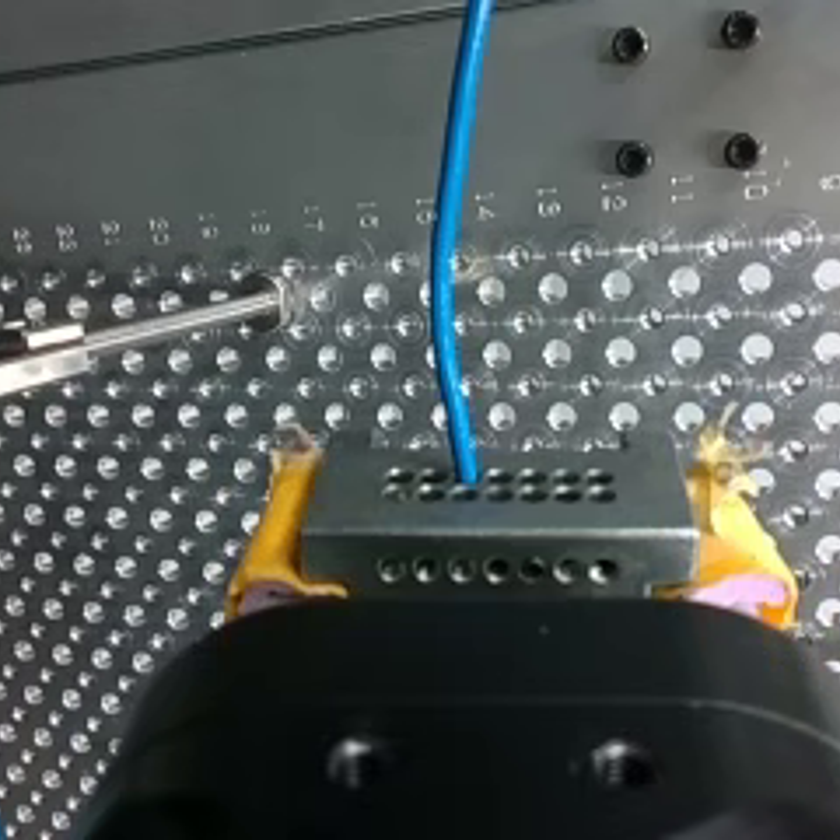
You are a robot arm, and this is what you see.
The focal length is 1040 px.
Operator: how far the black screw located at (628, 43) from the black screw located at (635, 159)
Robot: Approx. 1.2 inches.
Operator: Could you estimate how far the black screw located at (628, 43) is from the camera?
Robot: Approx. 11.5 inches.
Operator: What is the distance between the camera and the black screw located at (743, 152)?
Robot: Approx. 11.3 inches.
